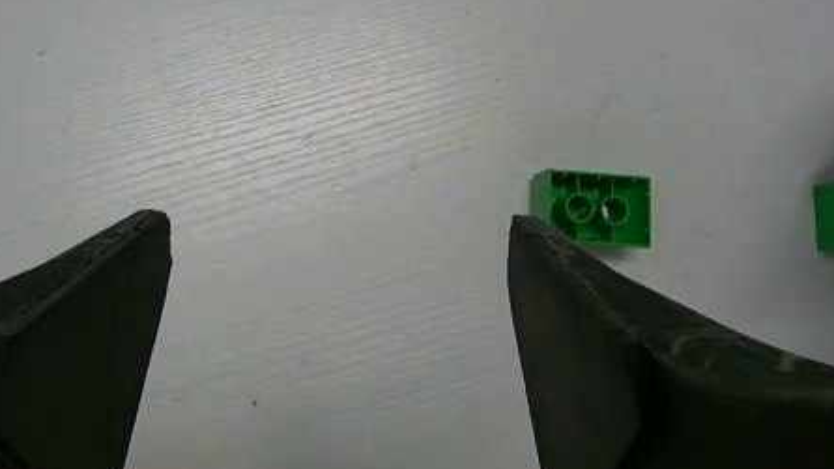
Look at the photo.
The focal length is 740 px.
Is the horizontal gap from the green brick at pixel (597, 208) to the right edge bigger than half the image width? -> no
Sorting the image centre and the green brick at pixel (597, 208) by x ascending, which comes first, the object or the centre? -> the centre
